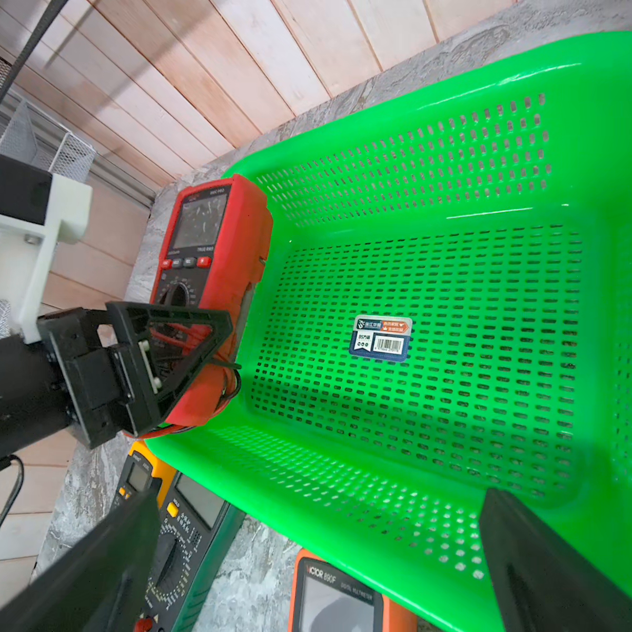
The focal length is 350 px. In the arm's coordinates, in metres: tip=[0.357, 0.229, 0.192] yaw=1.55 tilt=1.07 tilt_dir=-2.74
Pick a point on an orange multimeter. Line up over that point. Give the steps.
Orange multimeter: at (334, 602)
Spot straight below the gripper: (490, 507)
Offset right in the picture ≈ -0.089 m
Offset up in the picture ≈ -0.049 m
Picture right, in the arm's axes = (cos(yaw), sin(yaw)) = (cos(1.55), sin(1.55)) = (0.021, 1.000)
Picture up, in the arm's axes = (-sin(yaw), cos(yaw)) = (-1.000, 0.021)
Move = offset right · picture right + offset up · picture up = -0.089 · (0.021, 1.000) + (-0.049) · (-1.000, 0.021) = (0.047, -0.090) m
New position = tip + move = (0.357, 0.229) + (0.047, -0.090) = (0.404, 0.139) m
Length of the move = √(0.047² + (-0.090)²) = 0.102 m
Lined up to begin with (within 0.02 m)? 0.102 ≥ 0.02, so no
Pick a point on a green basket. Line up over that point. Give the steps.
Green basket: at (523, 207)
Spot straight below the gripper: (490, 507)
Offset right in the picture ≈ 0.061 m
Offset up in the picture ≈ 0.189 m
Picture right, in the arm's axes = (cos(yaw), sin(yaw)) = (cos(1.55), sin(1.55)) = (0.021, 1.000)
Picture up, in the arm's axes = (-sin(yaw), cos(yaw)) = (-1.000, 0.021)
Move = offset right · picture right + offset up · picture up = 0.061 · (0.021, 1.000) + 0.189 · (-1.000, 0.021) = (-0.188, 0.065) m
New position = tip + move = (0.357, 0.229) + (-0.188, 0.065) = (0.169, 0.294) m
Length of the move = √((-0.188)² + 0.065²) = 0.199 m
Lined up to begin with (within 0.02 m)? 0.199 ≥ 0.02, so no
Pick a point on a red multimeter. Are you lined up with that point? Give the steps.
Red multimeter: at (214, 251)
Spot straight below the gripper: (490, 507)
Offset right in the picture ≈ -0.128 m
Offset up in the picture ≈ 0.154 m
Picture right, in the arm's axes = (cos(yaw), sin(yaw)) = (cos(1.55), sin(1.55)) = (0.021, 1.000)
Picture up, in the arm's axes = (-sin(yaw), cos(yaw)) = (-1.000, 0.021)
Move = offset right · picture right + offset up · picture up = -0.128 · (0.021, 1.000) + 0.154 · (-1.000, 0.021) = (-0.157, -0.125) m
New position = tip + move = (0.357, 0.229) + (-0.157, -0.125) = (0.200, 0.104) m
Length of the move = √((-0.157)² + (-0.125)²) = 0.201 m
Lined up (within 0.02 m)? 0.201 ≥ 0.02, so no
